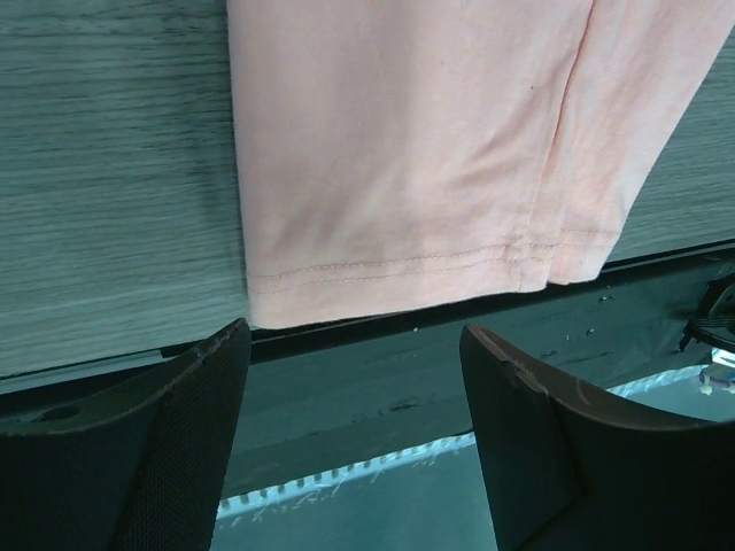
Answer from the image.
I want to know how far pixel column 219, row 385 is from the camera. Give it in cm.
Answer:
11.8 cm.
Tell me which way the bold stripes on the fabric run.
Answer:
The fabric is plain, without bold stripes.
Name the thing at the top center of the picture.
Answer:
A piece of pale pink fabric
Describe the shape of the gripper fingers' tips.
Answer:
Tapered and pointed
